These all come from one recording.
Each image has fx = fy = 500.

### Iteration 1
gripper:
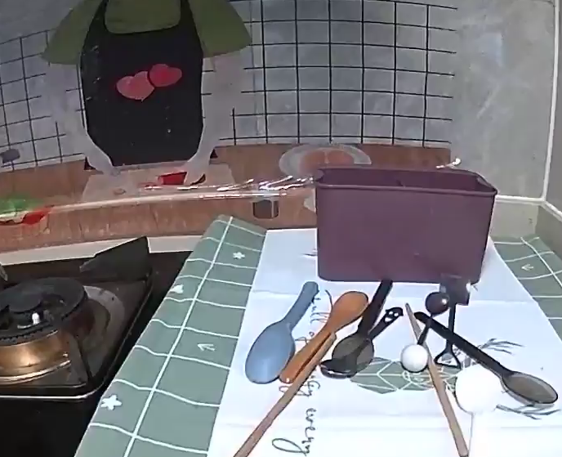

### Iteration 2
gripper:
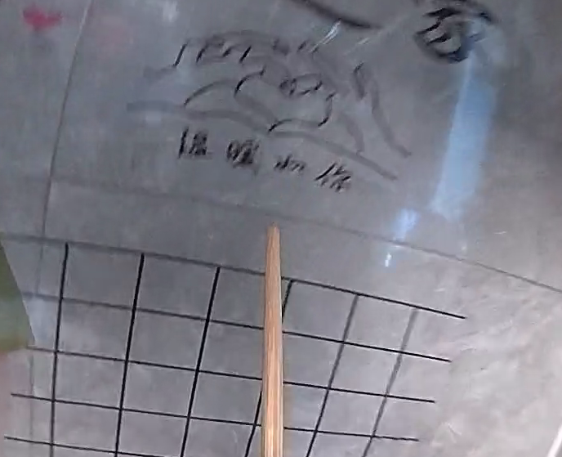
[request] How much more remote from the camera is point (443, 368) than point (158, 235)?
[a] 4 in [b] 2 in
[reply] b
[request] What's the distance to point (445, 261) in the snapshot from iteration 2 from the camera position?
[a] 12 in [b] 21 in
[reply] a
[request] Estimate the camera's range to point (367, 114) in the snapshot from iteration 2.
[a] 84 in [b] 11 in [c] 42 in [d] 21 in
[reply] b
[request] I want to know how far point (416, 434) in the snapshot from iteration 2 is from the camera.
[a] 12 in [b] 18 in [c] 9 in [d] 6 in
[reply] a
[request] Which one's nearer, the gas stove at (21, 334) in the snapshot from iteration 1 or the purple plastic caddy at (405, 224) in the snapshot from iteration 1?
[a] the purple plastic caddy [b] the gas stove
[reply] b
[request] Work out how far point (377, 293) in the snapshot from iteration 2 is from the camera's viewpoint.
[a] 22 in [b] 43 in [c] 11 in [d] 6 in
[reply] c
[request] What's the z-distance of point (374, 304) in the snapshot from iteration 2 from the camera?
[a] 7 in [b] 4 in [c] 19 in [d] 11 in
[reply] d
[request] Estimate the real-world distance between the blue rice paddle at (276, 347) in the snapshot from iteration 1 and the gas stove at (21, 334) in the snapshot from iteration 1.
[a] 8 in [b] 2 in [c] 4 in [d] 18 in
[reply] a
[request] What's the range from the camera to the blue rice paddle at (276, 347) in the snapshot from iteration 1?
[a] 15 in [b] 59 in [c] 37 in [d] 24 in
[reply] a
